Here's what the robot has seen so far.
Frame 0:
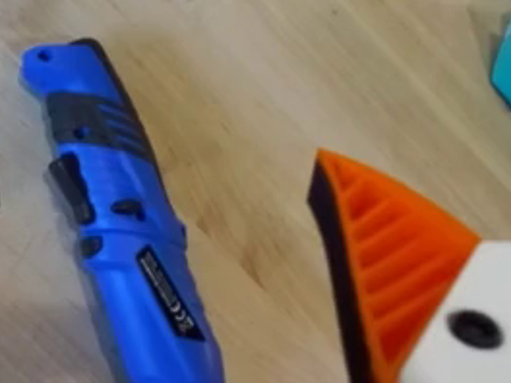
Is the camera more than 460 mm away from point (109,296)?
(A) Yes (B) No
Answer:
(B) No
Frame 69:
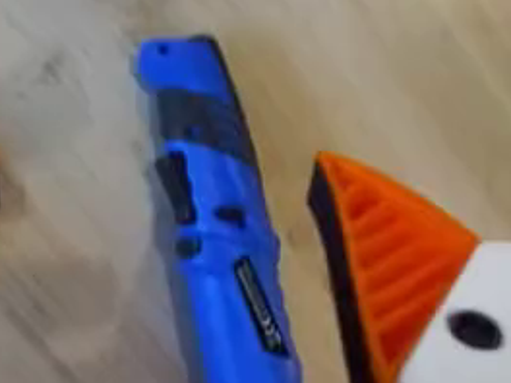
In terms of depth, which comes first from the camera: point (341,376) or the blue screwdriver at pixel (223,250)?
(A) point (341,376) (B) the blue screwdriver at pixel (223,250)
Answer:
(B) the blue screwdriver at pixel (223,250)
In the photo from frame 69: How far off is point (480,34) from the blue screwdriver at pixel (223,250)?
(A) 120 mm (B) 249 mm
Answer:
(B) 249 mm
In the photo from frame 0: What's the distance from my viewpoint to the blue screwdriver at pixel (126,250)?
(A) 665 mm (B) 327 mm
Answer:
(B) 327 mm
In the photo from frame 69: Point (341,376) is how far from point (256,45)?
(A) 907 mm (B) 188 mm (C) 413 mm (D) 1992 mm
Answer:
(B) 188 mm
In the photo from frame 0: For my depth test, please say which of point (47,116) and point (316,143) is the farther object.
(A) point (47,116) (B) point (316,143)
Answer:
(B) point (316,143)
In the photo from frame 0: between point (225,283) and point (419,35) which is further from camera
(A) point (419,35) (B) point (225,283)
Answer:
(A) point (419,35)
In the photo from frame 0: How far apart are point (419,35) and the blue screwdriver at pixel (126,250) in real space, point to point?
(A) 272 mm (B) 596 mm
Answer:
(A) 272 mm
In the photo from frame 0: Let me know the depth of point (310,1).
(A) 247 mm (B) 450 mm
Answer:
(B) 450 mm
